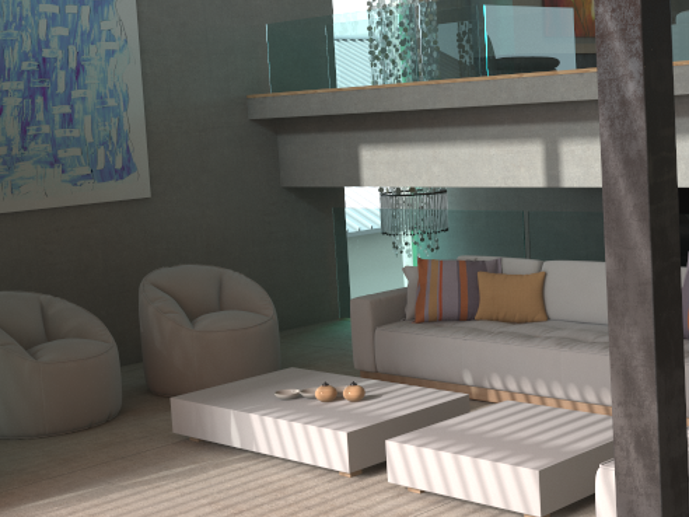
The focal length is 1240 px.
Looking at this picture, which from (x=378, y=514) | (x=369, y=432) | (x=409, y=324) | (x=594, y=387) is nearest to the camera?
(x=378, y=514)

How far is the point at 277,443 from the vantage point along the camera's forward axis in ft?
20.9

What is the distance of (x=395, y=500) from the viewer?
5.69 meters

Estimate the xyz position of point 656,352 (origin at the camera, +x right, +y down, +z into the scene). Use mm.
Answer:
(692, 209, 2718)

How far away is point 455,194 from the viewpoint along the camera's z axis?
36.6 feet

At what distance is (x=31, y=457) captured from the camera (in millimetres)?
6938

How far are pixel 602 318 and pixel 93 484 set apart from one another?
316cm

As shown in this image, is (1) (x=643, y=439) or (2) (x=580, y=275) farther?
(2) (x=580, y=275)

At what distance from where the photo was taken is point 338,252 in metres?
10.7

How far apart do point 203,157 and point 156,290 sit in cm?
174

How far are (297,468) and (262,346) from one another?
6.48ft

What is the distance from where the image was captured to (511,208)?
10704mm

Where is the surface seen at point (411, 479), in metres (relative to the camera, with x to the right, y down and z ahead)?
(0.31, 1.01, 5.70)

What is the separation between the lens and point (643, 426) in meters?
2.76

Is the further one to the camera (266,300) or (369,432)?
(266,300)

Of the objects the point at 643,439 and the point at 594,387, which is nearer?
the point at 643,439

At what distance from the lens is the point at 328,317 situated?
10.8m

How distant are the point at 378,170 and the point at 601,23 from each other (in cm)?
678

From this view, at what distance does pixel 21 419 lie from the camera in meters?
7.31

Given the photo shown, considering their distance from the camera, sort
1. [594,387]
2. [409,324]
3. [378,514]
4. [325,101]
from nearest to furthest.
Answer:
1. [378,514]
2. [594,387]
3. [409,324]
4. [325,101]

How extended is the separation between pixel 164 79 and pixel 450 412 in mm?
4180

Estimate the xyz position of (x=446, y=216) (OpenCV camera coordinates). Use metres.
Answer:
(0.80, -0.33, 9.72)

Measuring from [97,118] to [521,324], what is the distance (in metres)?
3.48
